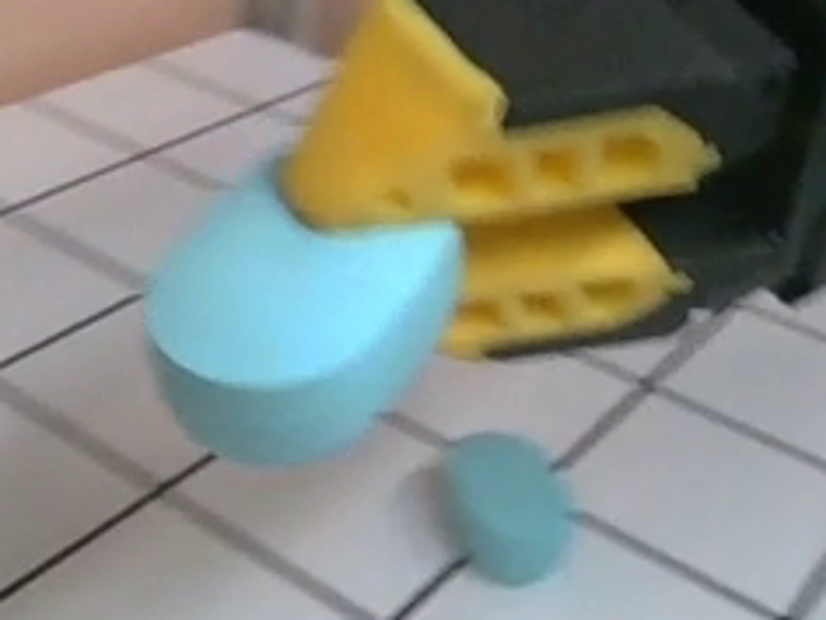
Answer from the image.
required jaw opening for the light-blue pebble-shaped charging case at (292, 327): 43 millimetres
